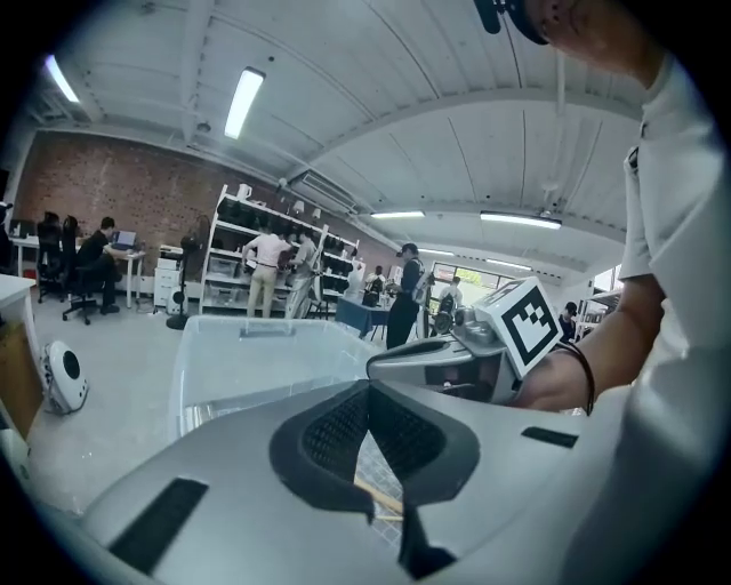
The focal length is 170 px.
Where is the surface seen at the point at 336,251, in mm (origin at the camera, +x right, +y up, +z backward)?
(-636, 949, -3807)

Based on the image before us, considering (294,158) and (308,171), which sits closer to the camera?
(294,158)

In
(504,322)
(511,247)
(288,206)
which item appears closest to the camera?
(504,322)

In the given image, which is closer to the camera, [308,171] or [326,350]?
[326,350]

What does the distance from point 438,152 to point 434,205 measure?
1.301 m

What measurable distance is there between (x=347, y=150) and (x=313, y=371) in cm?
283.1

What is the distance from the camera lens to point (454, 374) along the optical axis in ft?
0.456

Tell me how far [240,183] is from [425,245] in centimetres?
469.1

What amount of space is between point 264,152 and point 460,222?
4.112 metres

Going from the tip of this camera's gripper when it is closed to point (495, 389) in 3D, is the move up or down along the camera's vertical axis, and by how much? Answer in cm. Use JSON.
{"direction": "down", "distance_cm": 3.4}

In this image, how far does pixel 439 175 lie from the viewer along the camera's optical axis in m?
2.146

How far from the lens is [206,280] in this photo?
7.199 ft

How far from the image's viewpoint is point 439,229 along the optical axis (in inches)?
158.59

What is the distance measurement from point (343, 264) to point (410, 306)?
2.543 metres

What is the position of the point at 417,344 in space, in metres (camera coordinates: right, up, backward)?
(0.067, -0.064, -0.209)

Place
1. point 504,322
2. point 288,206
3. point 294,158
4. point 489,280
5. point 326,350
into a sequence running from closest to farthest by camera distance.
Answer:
point 504,322 → point 326,350 → point 294,158 → point 288,206 → point 489,280

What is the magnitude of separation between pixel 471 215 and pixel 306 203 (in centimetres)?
336.2

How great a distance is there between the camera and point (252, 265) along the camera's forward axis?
7.677 ft

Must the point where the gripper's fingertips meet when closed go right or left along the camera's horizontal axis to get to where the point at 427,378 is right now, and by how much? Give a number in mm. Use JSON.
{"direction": "right", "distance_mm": 51}

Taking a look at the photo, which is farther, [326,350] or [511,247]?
[511,247]

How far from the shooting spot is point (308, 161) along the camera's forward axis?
2.324 metres

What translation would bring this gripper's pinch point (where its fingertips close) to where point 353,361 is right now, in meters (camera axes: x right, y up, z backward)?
(-0.041, -0.151, -0.388)

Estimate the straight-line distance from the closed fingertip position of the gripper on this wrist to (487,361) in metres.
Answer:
0.102

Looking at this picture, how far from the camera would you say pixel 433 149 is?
1.667 m

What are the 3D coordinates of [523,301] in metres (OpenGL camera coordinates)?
(0.140, -0.006, -0.120)

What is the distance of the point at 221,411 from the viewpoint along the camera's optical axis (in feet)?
1.183

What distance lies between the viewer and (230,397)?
388 millimetres
